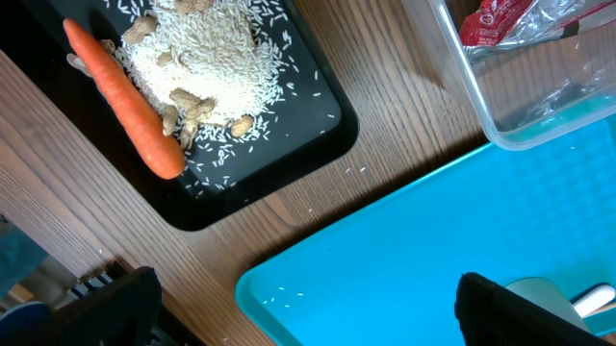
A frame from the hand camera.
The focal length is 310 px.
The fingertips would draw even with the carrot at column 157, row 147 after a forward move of 6.6in.
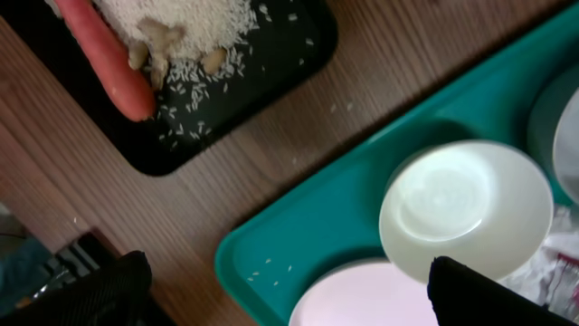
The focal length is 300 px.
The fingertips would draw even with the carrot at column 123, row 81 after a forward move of 6.1in.
